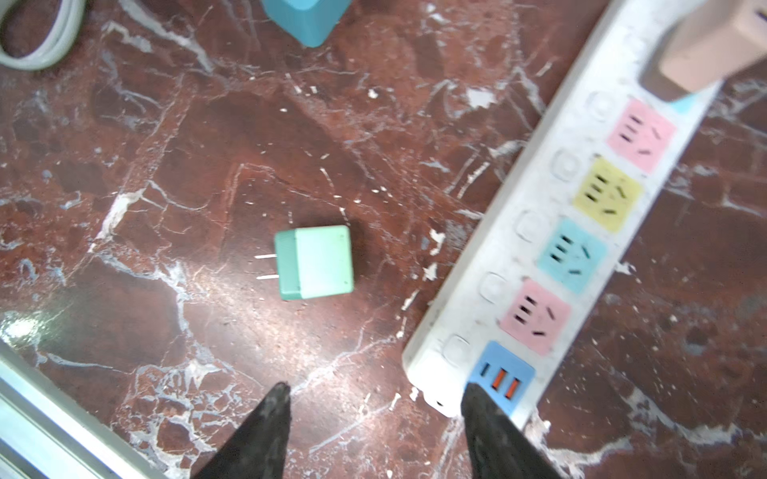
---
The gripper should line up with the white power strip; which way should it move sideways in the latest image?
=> right
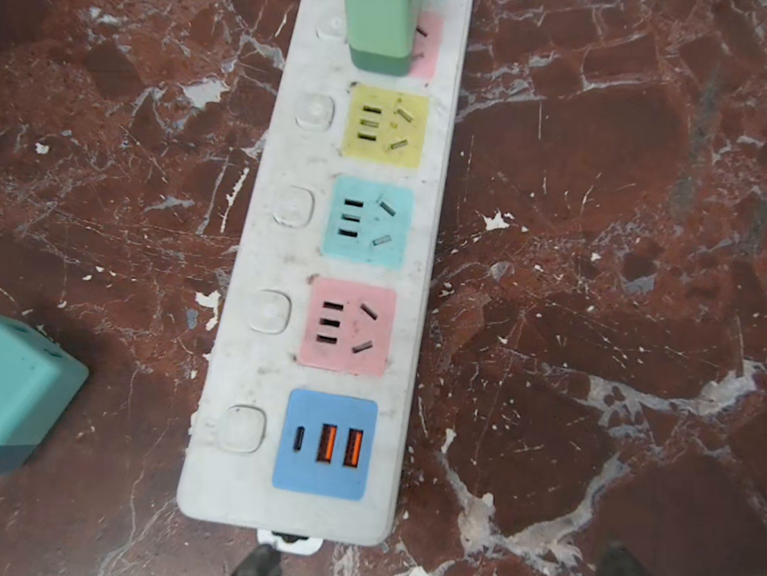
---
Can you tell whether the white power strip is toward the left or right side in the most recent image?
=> left
